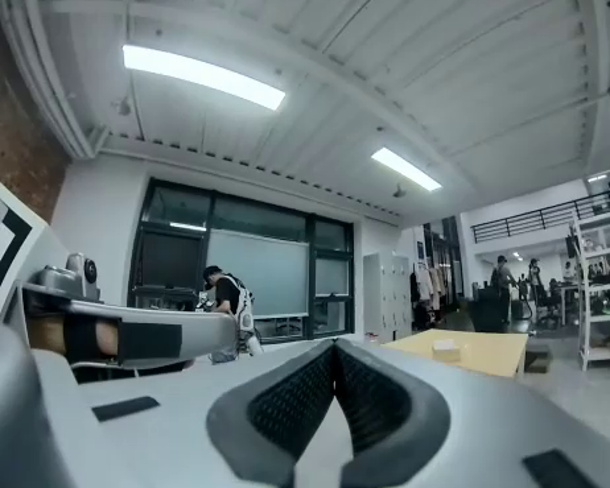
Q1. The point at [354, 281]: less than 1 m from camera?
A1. Nope

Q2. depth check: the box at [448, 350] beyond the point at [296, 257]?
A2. Nope

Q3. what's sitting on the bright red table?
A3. the table's yellow, with a small pale box-like item on it

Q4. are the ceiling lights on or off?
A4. they're on

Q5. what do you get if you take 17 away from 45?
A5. 45 minus 17 is 28.

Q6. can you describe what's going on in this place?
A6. it's a bright indoor workspace with a high white ceiling, seen past a dark-tipped gripper. a person in a dark top is standing near big dark-framed windows, and a couple more people are further back on the right. there's also a yellow table, a rack of clothes and some white shelves.

